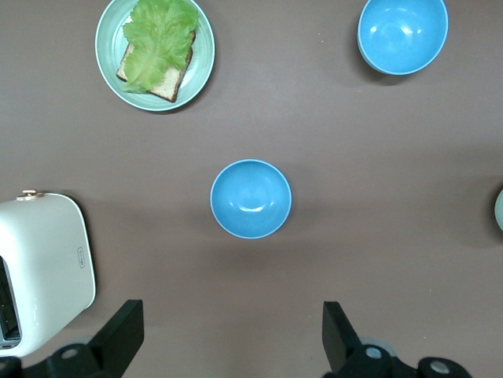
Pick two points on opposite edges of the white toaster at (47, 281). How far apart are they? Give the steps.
True span ≈ 24.6 cm
Opposite edges: (47, 193), (47, 340)
Apparent span = 340 − 193 = 147 px
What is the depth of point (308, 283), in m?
0.583
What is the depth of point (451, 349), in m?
0.592
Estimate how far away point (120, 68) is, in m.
0.522
